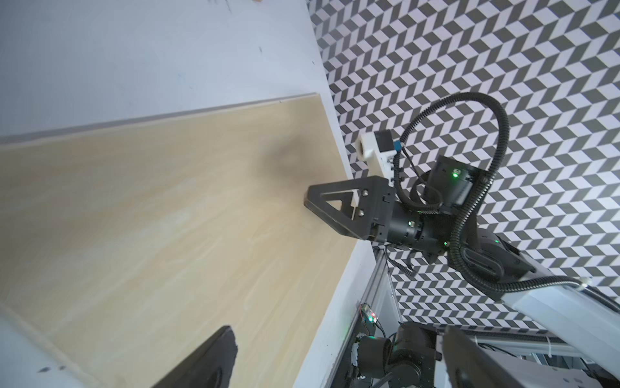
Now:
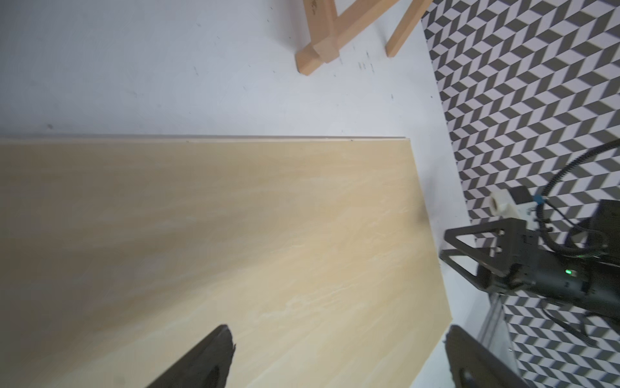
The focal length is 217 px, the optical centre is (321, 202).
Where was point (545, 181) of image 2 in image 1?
[404, 131]
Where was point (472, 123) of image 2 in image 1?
[349, 74]
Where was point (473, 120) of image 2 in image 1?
[350, 70]
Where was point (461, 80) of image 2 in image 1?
[337, 27]
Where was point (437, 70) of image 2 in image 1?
[314, 13]
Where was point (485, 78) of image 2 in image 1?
[357, 27]
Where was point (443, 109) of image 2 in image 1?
[324, 60]
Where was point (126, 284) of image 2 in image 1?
out of view
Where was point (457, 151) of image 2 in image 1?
[339, 105]
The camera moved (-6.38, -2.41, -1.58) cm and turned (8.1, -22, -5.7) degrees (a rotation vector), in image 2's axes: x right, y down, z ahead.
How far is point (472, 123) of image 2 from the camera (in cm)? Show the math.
In image 1: (349, 74)
Lens distortion: small, but non-square pixels can throw off triangulation
Depth by eye ~ 53.7 cm
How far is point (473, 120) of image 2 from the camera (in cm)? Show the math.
In image 1: (350, 70)
Lens distortion: small, but non-square pixels can throw off triangulation
Depth by eye ~ 53.4 cm
